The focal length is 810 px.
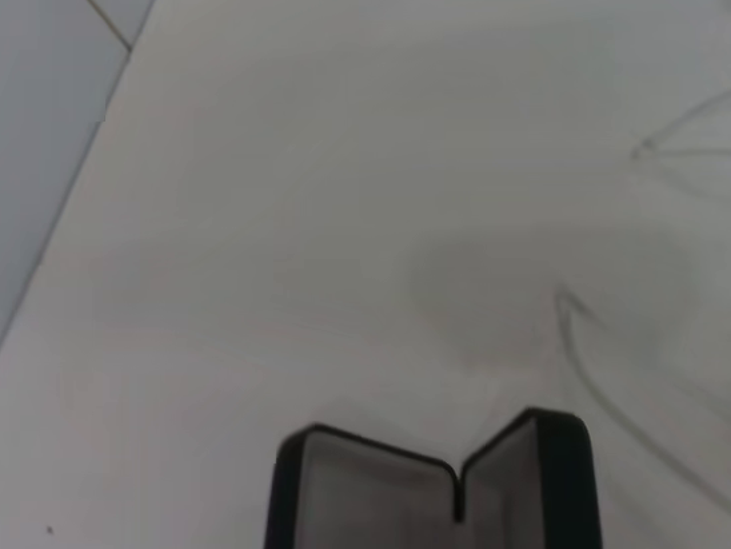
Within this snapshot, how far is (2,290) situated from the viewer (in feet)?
1.292

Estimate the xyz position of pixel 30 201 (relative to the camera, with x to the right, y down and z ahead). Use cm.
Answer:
(-16.8, -3.7, 40.8)

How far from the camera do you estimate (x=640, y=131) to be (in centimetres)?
33.8

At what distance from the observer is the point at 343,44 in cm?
42.7

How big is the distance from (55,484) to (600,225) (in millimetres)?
250

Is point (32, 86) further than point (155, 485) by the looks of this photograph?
Yes

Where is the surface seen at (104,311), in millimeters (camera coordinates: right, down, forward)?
(-124, 18, 387)

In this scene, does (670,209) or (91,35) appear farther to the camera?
(91,35)

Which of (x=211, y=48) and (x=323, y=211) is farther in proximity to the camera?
(x=211, y=48)

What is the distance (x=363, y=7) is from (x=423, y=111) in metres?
0.089

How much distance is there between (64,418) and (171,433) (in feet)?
0.189

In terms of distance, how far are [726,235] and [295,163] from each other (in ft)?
0.638

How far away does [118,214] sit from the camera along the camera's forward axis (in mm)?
419

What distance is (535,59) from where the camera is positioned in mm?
377

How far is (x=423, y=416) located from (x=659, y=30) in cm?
20.1

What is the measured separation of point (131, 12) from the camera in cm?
47.5

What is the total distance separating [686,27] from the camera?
35.8 cm

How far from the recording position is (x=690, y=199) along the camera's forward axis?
0.315 m

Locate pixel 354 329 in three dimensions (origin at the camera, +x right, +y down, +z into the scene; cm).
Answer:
(-0.5, 2.3, 33.5)

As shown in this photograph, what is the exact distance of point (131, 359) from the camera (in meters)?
0.367
